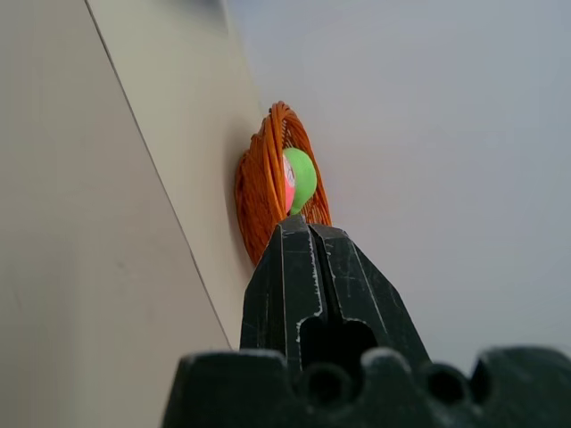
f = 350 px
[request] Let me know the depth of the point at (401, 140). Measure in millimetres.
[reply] 658 mm
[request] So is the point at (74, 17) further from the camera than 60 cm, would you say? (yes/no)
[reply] No
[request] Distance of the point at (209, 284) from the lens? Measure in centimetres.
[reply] 32 cm
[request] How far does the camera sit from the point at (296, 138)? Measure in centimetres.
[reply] 51 cm
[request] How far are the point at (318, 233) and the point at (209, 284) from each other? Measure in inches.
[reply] 10 in
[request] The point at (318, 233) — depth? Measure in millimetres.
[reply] 81 mm
